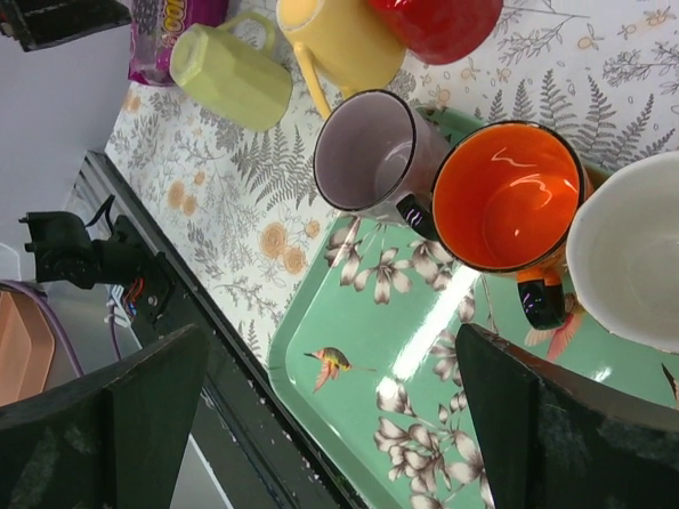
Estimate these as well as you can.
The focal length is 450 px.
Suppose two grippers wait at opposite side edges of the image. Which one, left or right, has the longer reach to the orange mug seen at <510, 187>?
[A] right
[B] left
B
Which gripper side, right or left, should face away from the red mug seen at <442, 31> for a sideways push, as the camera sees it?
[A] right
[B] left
B
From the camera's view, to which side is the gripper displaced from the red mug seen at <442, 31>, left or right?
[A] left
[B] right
A
